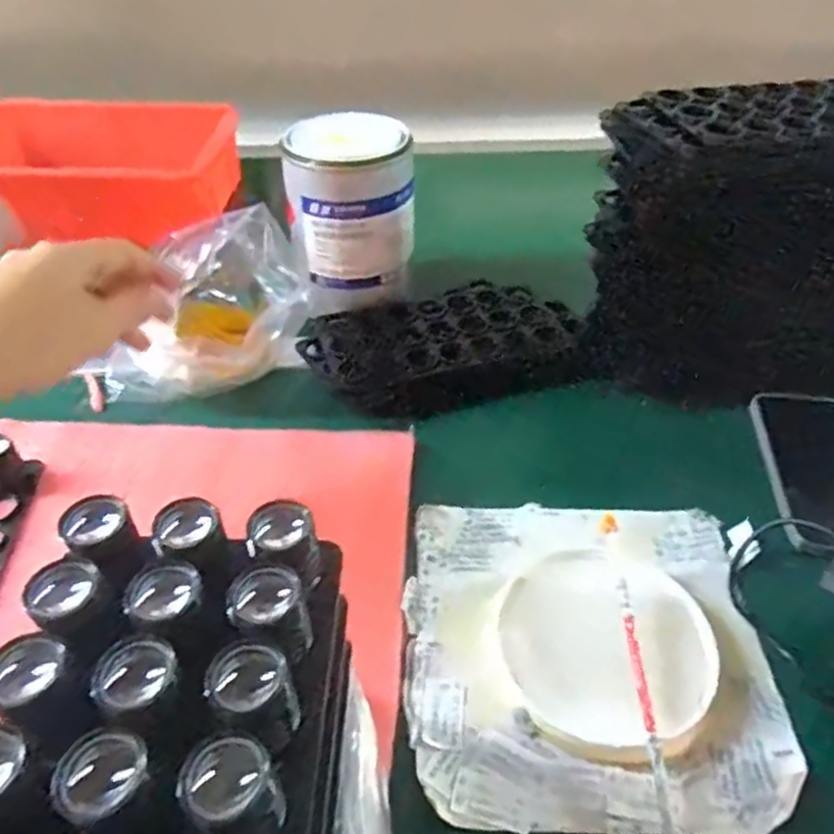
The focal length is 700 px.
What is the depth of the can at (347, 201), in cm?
58.4
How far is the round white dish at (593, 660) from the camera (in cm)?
38.9
